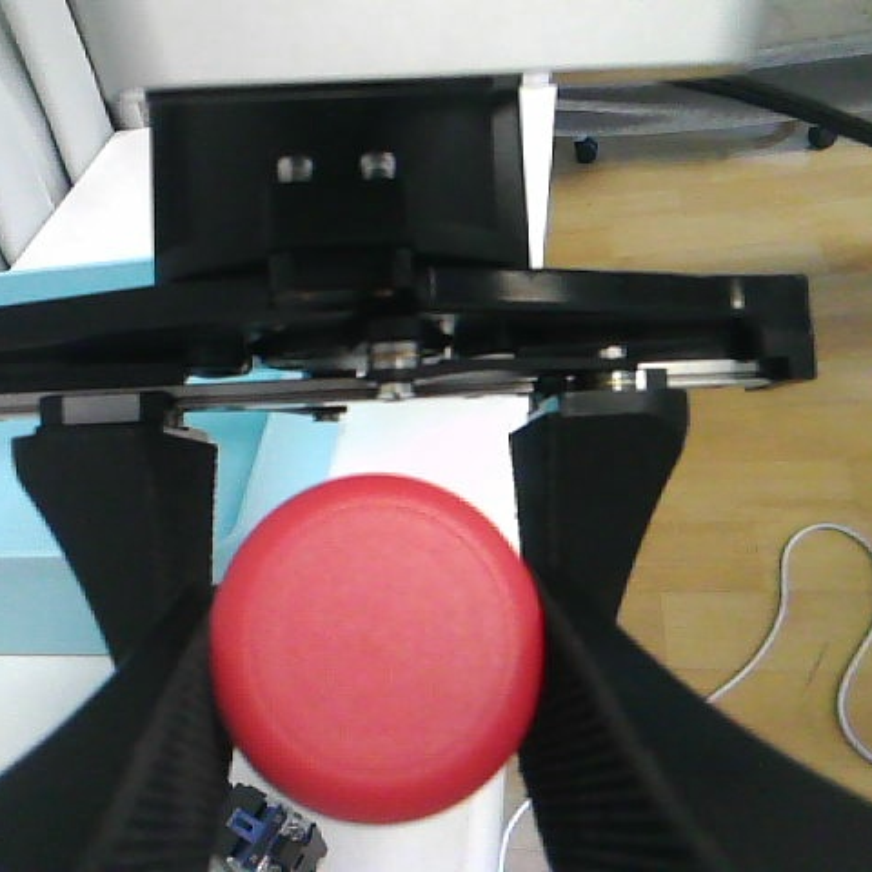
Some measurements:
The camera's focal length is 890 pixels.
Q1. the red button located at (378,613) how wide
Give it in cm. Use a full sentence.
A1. A grasp on the red button located at (378,613) requires a jaw opening of about 3.7 centimetres.

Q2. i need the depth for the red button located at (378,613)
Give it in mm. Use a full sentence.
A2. The range from the camera to the red button located at (378,613) is 101 millimetres.

